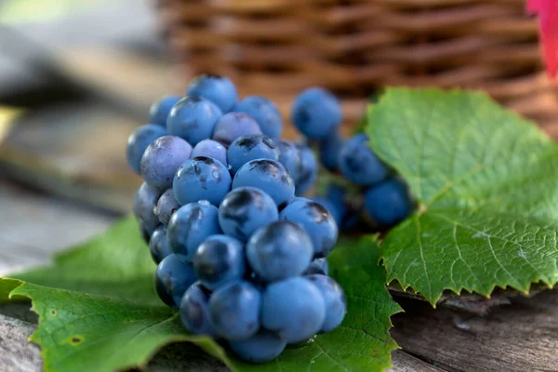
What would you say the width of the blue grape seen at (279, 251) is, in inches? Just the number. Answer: 0.6
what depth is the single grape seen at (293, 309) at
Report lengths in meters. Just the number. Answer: 0.197
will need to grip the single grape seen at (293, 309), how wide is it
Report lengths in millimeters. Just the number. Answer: 15
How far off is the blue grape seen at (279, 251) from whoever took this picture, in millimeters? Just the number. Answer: 196
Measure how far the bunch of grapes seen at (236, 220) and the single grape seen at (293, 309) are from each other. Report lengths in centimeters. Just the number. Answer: 2.5
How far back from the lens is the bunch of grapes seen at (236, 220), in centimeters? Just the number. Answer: 20.4
